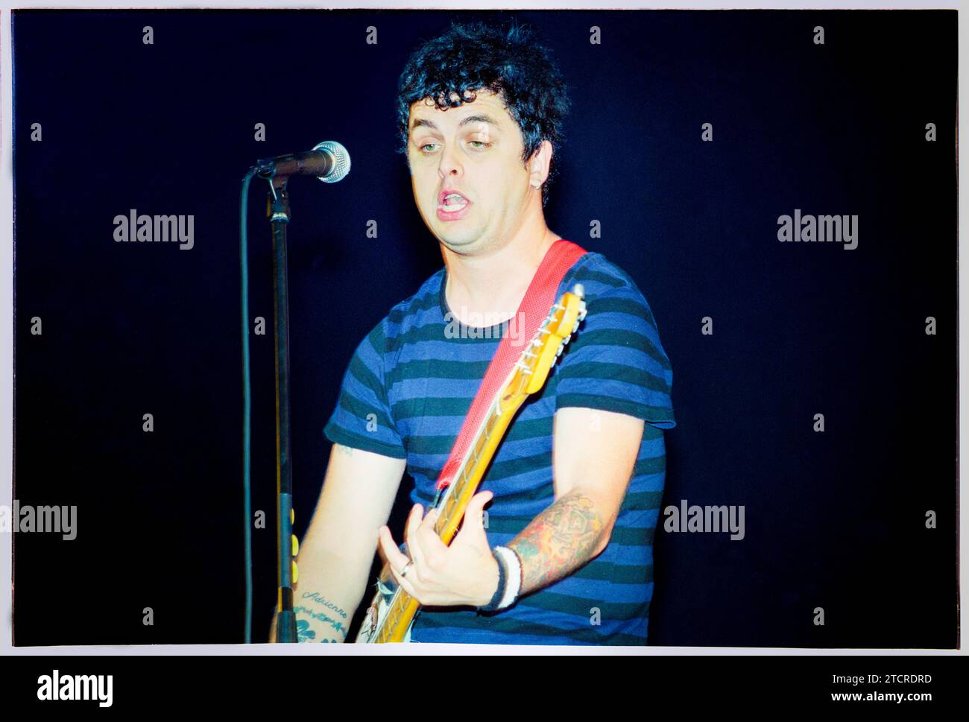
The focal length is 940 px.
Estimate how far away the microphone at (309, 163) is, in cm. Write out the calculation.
Opposite edges: (259, 162), (351, 168)
Real size parallel to the image plane ≈ 21.4 cm
Apparent size = √((351 - 259)² + (168 - 162)²) = 92 px
Depth = focal length · real size / apparent size = 940 · 21.4 / 92 = 218.7 cm
